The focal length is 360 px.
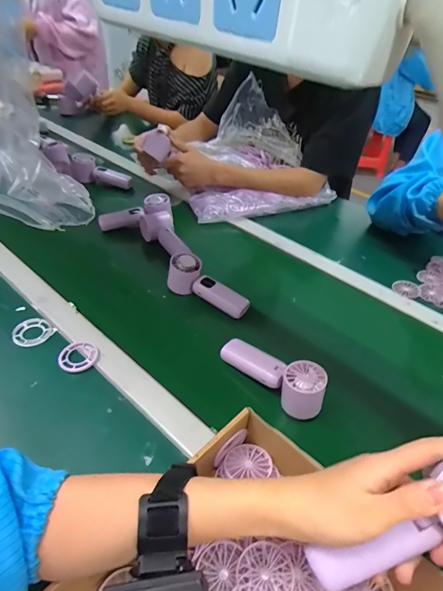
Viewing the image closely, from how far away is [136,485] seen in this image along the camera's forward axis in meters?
0.265

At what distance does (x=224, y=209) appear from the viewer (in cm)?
83.8

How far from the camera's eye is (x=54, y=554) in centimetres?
23.9

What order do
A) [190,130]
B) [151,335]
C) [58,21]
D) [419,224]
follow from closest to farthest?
[419,224] → [151,335] → [190,130] → [58,21]

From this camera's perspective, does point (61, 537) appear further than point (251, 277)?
No

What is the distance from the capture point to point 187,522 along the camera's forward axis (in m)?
0.251

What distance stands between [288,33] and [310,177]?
0.855 meters

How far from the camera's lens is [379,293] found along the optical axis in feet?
2.224

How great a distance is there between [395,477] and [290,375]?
216mm

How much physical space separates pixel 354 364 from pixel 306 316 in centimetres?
22.6

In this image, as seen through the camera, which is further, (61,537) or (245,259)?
(245,259)

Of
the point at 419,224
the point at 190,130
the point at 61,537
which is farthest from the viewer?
the point at 190,130

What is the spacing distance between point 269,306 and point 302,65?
3.641ft

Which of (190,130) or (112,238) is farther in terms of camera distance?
(190,130)

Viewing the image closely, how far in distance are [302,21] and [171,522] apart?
0.945ft

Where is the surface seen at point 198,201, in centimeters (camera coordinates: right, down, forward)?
(-5.4, -22.7, 88.3)

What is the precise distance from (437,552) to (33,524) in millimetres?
277

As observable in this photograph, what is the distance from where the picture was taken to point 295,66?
0.478 feet

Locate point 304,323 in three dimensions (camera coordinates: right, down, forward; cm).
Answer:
(28.8, 9.7, 122.3)

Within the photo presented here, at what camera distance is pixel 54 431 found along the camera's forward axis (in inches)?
16.80

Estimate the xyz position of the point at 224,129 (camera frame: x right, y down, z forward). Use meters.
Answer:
(0.009, -0.477, 1.056)

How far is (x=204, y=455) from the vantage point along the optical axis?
34.1cm

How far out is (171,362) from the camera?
42.37 inches
